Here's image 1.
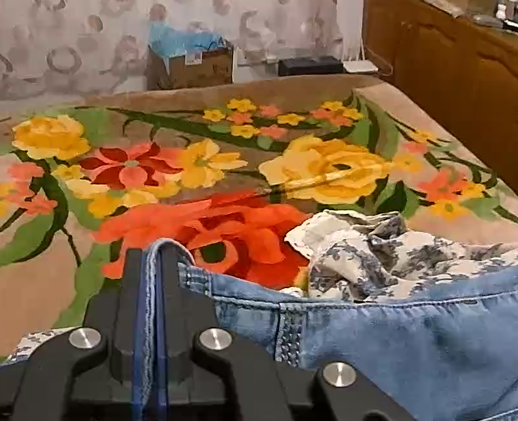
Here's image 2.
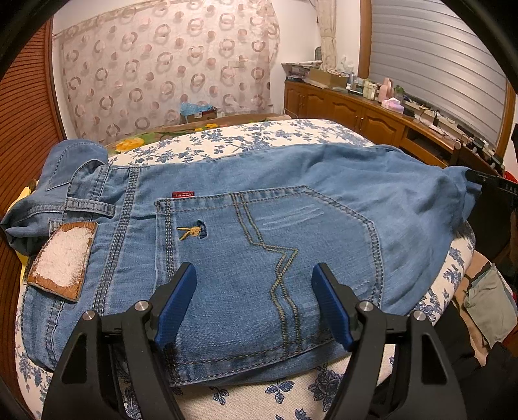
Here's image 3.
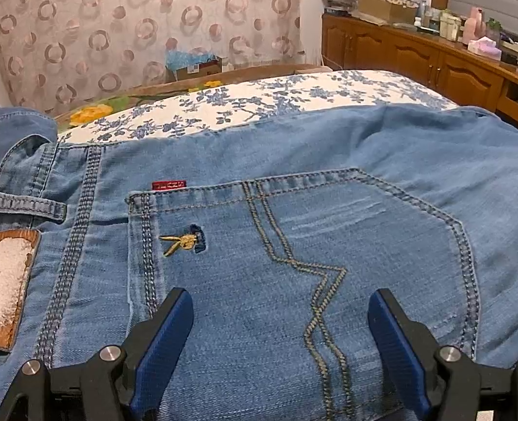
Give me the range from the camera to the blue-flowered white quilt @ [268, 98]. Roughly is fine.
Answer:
36 cm.
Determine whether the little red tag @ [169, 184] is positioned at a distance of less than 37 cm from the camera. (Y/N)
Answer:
Y.
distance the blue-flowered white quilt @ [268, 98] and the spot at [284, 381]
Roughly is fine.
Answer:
33 cm.
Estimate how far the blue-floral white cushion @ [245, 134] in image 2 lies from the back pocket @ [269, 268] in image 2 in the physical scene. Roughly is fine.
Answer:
31 cm.
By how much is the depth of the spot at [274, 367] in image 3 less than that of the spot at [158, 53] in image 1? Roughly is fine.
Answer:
144 cm.
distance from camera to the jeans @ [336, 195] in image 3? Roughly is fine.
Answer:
16 cm.
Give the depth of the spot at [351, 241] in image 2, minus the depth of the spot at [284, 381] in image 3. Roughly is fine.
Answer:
4 cm.
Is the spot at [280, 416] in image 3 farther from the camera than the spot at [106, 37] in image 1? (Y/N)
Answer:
N.
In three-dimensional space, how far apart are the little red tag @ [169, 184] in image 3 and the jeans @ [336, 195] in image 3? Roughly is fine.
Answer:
9 cm.
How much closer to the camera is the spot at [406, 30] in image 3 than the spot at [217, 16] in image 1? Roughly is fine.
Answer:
36 cm.
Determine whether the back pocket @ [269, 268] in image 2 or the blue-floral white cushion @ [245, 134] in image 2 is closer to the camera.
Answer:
The back pocket.
